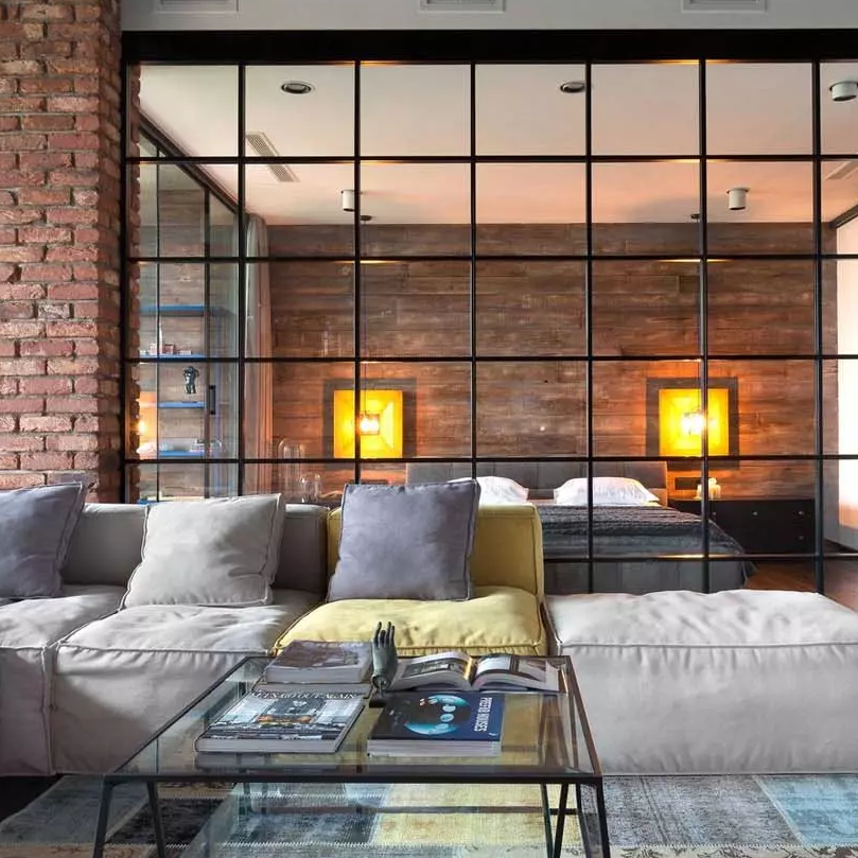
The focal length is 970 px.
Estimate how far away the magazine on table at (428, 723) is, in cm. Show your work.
Endpoints: (374, 724), (503, 723)
True span ≈ 22.8 cm
Span in the image = √((503 − 374)² + (724 − 723)²) = 129 px
Depth = focal length × true span / span in the image = 970 × 22.8 / 129 = 171.4 cm
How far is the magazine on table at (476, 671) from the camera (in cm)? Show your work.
Endpoints: (397, 671), (560, 673)
True span ≈ 34.6 cm
Span in the image = √((560 − 397)² + (673 − 671)²) = 163 px
Depth = focal length × true span / span in the image = 970 × 34.6 / 163 = 205.9 cm
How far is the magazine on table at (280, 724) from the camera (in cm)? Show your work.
Endpoints: (209, 722), (356, 722)
True span ≈ 26.5 cm
Span in the image = 356 − 209 = 147 px
Depth = focal length × true span / span in the image = 970 × 26.5 / 147 = 174.9 cm
